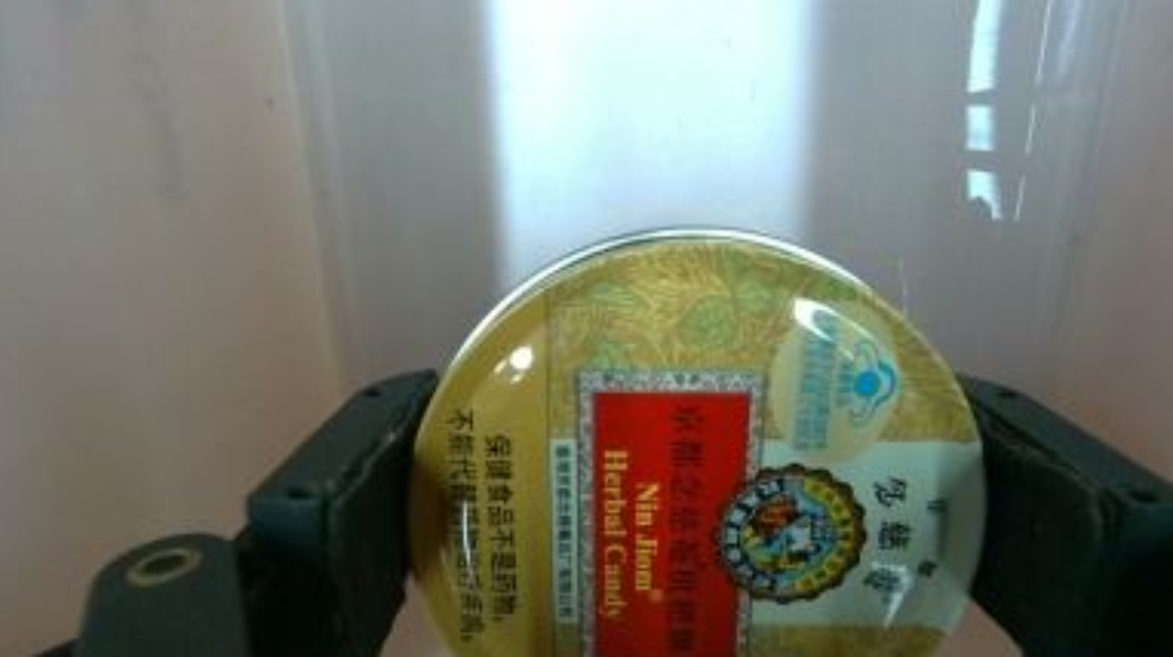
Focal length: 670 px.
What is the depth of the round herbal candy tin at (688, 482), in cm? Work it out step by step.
True size ≈ 6.0 cm
Opposite edges: (413, 482), (981, 482)
Size in pixels = 981 − 413 = 568 px
Distance from the camera = focal length × true size ÷ size in pixels = 670 × 6.0 ÷ 568 = 7.1 cm
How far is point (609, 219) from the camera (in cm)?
12.5
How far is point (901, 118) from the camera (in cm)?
11.7
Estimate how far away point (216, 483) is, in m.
0.144
